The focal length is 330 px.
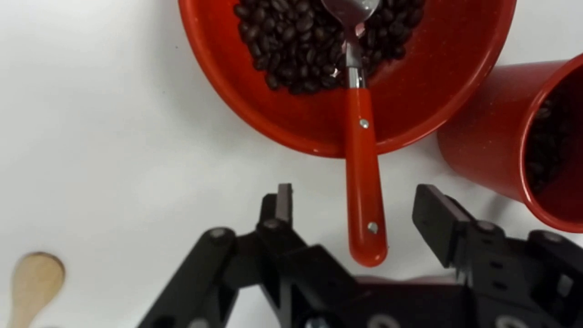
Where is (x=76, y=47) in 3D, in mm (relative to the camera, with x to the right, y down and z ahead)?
(-128, -70, 199)

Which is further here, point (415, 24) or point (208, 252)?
point (415, 24)

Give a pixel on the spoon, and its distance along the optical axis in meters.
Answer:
(359, 141), 0.155 meters

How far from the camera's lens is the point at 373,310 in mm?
75

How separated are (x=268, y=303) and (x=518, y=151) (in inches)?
7.40

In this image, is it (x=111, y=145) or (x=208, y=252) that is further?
(x=111, y=145)

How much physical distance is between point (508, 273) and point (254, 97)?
139mm

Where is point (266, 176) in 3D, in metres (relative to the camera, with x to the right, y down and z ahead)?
(-0.017, 0.008, 0.227)

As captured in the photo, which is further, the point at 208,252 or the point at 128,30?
the point at 128,30

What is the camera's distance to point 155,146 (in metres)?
0.215

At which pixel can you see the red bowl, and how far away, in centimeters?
[437, 91], 18.2 centimeters

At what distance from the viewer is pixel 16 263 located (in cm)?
22.0

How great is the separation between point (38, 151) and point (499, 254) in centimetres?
24.7

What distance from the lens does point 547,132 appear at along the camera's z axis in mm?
208

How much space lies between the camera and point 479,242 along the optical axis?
11.1cm

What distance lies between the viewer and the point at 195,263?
100 millimetres

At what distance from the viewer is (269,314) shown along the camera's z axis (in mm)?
250

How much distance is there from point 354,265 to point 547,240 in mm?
149

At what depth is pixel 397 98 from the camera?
198mm
